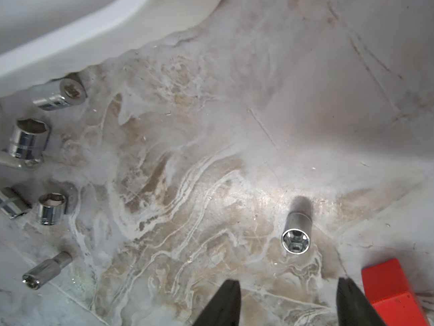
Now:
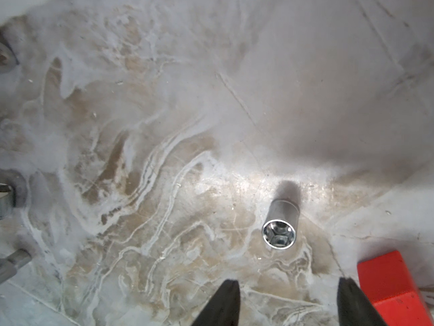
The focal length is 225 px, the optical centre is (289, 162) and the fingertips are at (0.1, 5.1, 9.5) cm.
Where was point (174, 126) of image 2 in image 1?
[210, 149]
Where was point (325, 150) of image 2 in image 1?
[335, 172]
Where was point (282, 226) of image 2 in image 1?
[298, 235]
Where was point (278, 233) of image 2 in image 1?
[294, 240]
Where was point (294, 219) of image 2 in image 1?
[308, 229]
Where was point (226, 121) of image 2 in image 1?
[253, 146]
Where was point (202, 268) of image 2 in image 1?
[225, 271]
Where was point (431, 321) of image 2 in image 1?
[426, 322]
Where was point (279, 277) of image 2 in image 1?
[292, 281]
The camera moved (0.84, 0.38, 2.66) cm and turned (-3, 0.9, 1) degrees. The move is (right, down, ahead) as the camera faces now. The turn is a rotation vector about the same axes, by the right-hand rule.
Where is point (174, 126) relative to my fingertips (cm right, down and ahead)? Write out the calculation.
Match in image 1: (210, 149)
Lens distortion: small
Corrected for the turn = (210, 149) rotated by (3, -0.9, -1) degrees = (205, 138)
Shift in x = 205 - 174 = 31 px
Pixels from centre = 205 - 289 = -84 px
Depth = (focal length · move right - pixels from centre · move ahead) / shift = (225 · 0.84 - (-84) · 2.66) / 31 = (189 - (-223.44)) / 31 = 412.44 / 31 = 13.3 cm
Right of the camera = (x - centre x) · depth / focal length = (174 - 289) · 13.3 / 225 = -6.8 cm
Down from the camera = (y - centre y) · depth / focal length = (126 - 162) · 13.3 / 225 = -2.1 cm
From the fingertips = (right, down, depth) - fingertips = (-6.8, -2.1, 13.3) - (0.1, 5.1, 9.5) = (-6.9, -7.2, 3.8) cm
Between the fingers? no
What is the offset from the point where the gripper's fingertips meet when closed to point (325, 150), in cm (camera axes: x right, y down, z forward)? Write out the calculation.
Match in image 1: (335, 172)
Lens distortion: small
Corrected for the turn = (335, 172) rotated by (3, -0.9, -1) degrees = (331, 159)
Shift in y = 159 - 150 = 9 px, too small to triangulate
Estimated depth ≈ 12.4 cm
Right of the camera = (x - centre x) · depth / focal length = (325 - 289) · 12.4 / 225 = 2.0 cm
Down from the camera = (y - centre y) · depth / focal length = (150 - 162) · 12.4 / 225 = -0.7 cm
From the fingertips = (right, down, depth) - fingertips = (2.0, -0.7, 12.4) - (0.1, 5.1, 9.5) = (1.9, -5.8, 2.9) cm
Between the fingers? no
